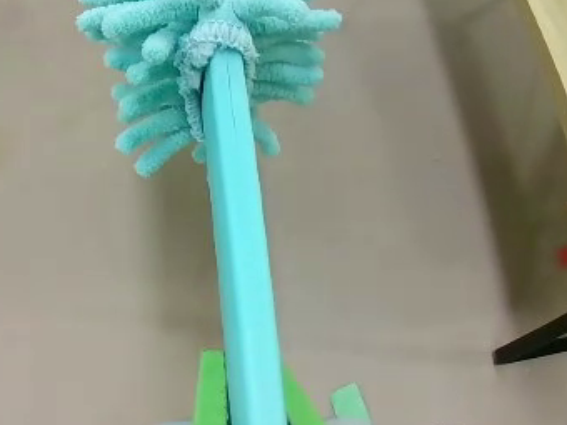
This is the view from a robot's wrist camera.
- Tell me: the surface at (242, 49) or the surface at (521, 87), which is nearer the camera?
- The surface at (242, 49).
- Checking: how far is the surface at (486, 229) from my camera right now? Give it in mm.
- 453 millimetres.
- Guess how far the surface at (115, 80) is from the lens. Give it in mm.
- 477 millimetres.
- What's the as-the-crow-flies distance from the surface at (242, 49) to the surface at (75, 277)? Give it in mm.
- 299 millimetres.
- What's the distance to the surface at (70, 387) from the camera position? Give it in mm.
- 381 millimetres.
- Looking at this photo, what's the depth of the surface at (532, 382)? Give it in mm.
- 409 millimetres.
